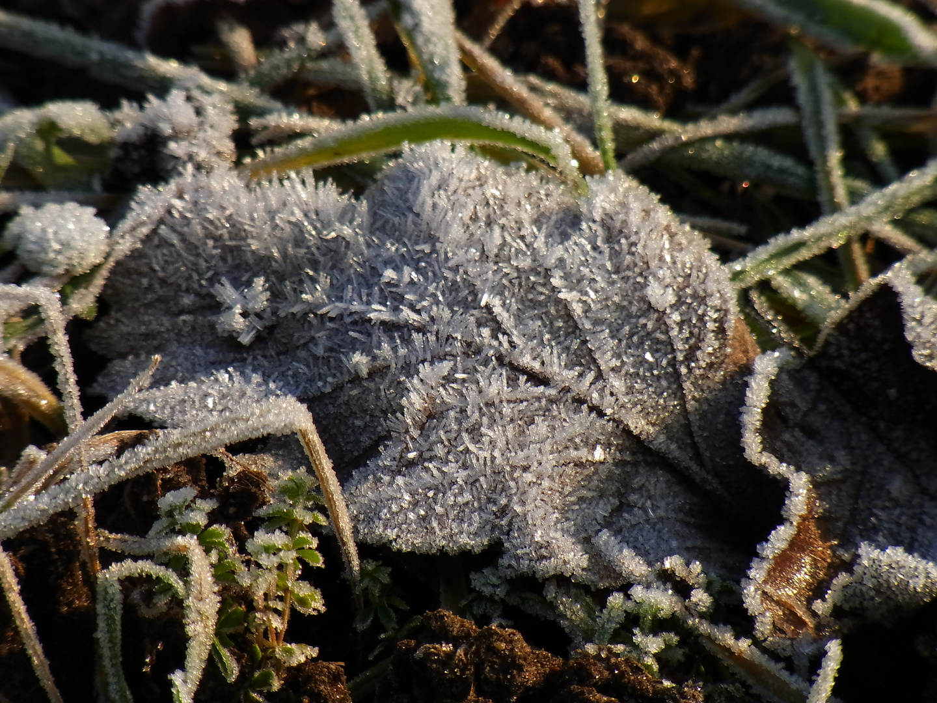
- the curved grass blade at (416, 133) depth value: 12.8 cm.
